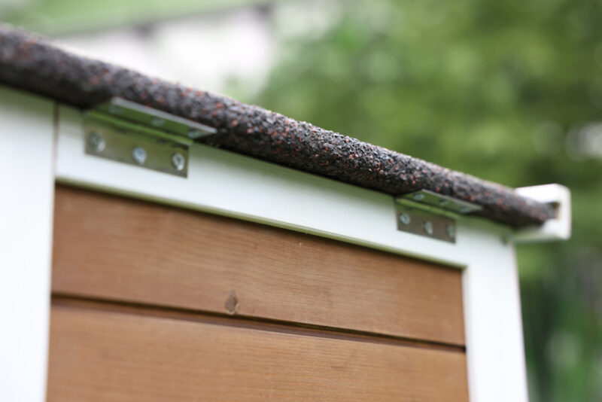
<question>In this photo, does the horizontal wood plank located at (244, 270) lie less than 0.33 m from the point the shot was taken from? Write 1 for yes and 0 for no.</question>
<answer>0</answer>
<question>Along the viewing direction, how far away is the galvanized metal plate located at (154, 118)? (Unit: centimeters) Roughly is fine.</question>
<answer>60</answer>
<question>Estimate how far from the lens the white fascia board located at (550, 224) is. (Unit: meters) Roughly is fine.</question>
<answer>0.89</answer>
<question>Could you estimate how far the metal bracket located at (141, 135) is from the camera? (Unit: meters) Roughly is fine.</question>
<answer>0.61</answer>
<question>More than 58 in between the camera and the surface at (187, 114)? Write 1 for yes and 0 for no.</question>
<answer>0</answer>
